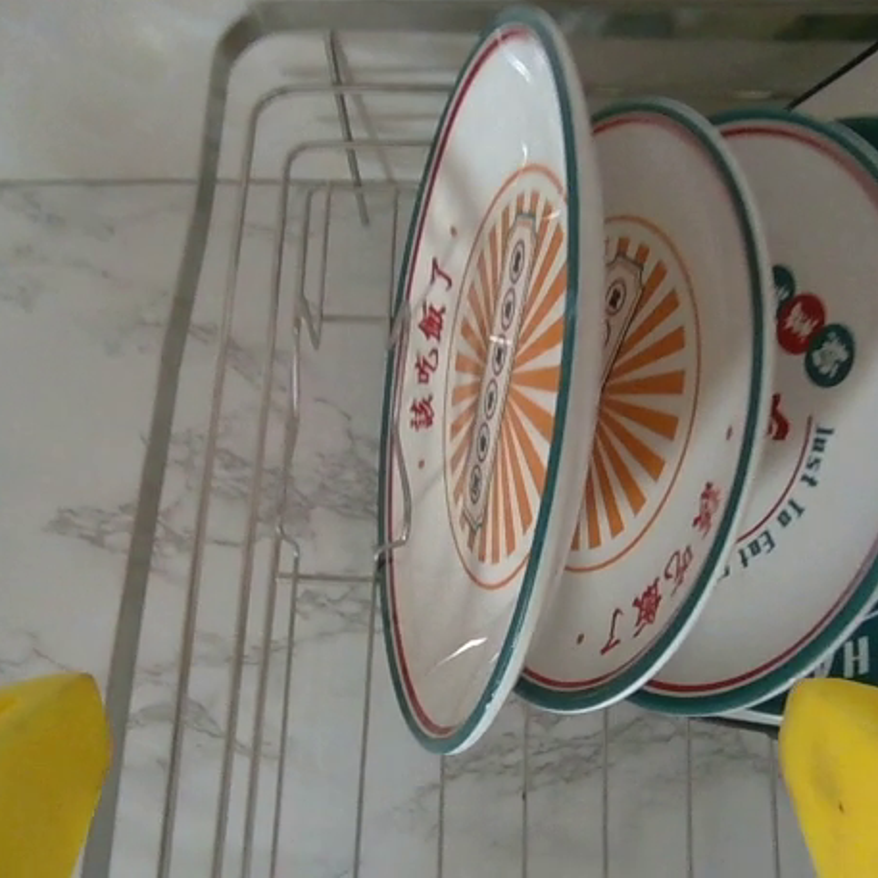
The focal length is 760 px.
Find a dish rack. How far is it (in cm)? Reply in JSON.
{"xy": [369, 66], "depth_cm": 28.5}
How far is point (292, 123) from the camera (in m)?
0.317
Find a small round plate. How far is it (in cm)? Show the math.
Position in the image: (852, 406)
Endpoints: (765, 697), (847, 130)
Size in pixels = √((847 - 765)² + (697 - 130)²) = 573 px
Physical size ≈ 14.0 cm
Depth = focal length · physical size / size in pixels = 760 · 14.0 / 573 = 18.6 cm
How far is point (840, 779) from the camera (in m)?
0.081
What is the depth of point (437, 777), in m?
0.301
